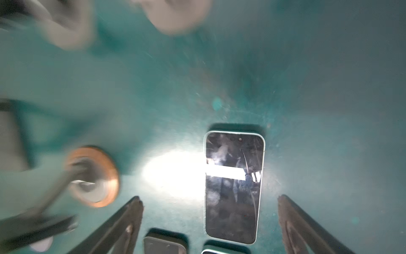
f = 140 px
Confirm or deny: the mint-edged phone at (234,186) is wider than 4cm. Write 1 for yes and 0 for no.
1
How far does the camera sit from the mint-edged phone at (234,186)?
It's about 7.3in away.
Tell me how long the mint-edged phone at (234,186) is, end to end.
Roughly 6.3in.
